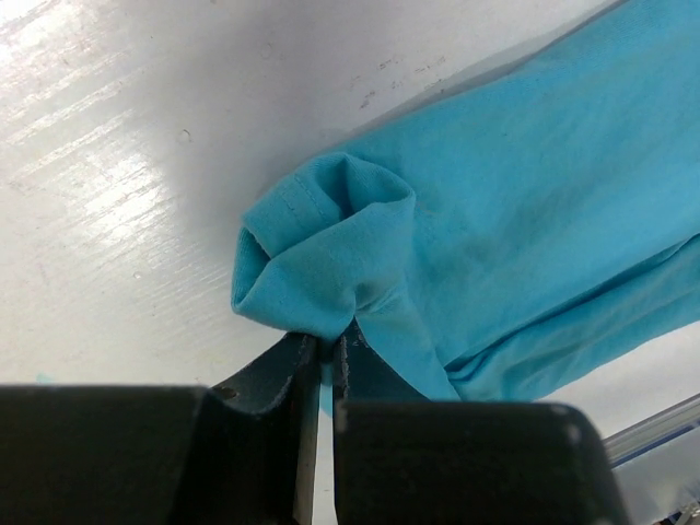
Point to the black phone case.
Black phone case not visible
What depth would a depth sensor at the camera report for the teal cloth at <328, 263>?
125 mm
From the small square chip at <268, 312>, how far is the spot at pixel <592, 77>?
Not found
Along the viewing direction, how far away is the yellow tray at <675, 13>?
Yellow tray not visible
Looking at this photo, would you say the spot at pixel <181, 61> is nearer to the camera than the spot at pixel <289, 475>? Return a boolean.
False
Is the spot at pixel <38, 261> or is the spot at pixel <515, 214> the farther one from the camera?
The spot at pixel <515, 214>
